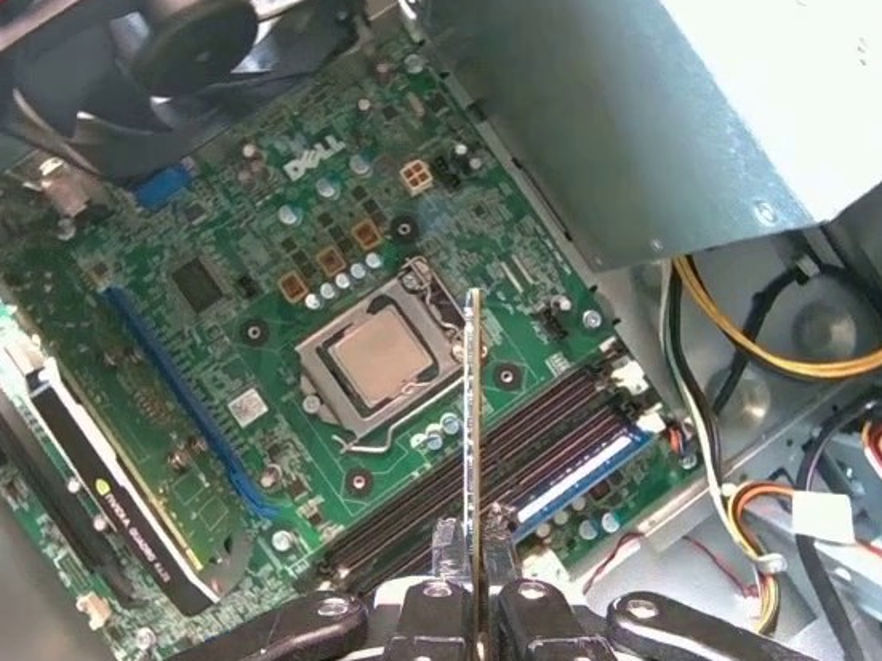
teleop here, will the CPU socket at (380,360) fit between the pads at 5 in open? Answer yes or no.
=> Yes
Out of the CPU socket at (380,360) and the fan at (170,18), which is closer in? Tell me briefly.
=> Looks like the fan.
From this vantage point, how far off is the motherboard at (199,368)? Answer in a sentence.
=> I'd say 10.2 in.
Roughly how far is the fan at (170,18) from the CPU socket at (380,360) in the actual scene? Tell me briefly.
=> Looks like 5.8 in.
